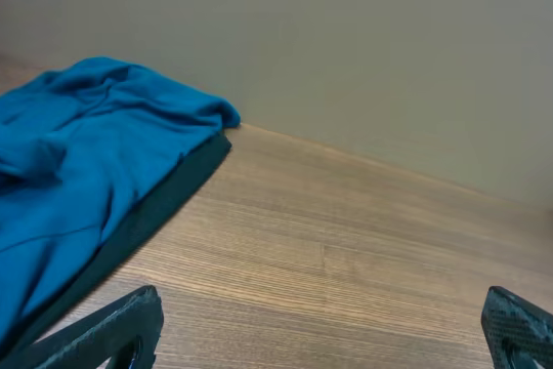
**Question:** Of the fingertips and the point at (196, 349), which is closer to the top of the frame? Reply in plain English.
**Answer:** The fingertips are closer to the top edge than the point at (196, 349).

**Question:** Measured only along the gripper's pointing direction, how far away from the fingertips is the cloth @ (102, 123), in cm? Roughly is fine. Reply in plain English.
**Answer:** 32 centimetres.

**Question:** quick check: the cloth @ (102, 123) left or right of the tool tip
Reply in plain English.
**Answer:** Looks like left.

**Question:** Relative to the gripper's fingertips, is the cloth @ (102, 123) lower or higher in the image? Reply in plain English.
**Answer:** The cloth @ (102, 123) is higher in the image.

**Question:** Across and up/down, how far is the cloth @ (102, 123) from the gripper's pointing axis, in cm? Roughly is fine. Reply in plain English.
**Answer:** Move 27 centimetres to the left and 4 centimetres down.

